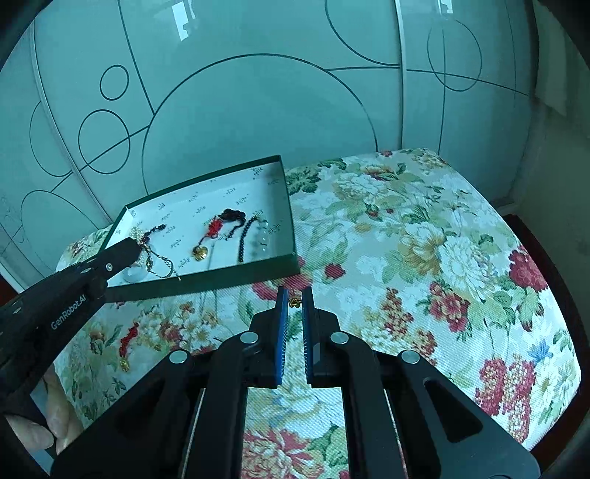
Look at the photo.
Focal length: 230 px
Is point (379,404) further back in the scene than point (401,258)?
nope
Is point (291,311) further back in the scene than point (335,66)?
nope
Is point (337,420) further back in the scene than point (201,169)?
nope
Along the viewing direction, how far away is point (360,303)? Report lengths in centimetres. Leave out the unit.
19.8
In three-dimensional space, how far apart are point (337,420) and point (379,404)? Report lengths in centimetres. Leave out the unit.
12.6
